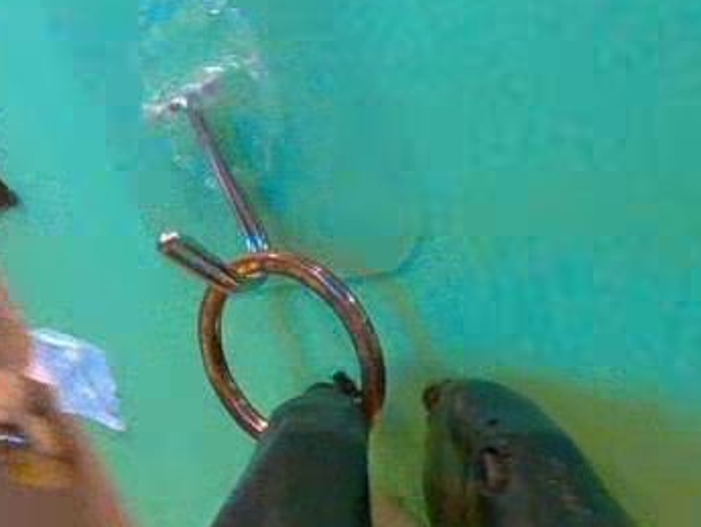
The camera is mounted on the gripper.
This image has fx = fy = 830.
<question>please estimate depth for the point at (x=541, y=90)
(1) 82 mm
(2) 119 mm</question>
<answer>1</answer>
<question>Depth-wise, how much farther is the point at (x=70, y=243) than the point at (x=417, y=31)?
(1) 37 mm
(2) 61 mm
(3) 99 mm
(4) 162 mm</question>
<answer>2</answer>
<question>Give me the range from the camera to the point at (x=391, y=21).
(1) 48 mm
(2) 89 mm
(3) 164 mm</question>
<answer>2</answer>
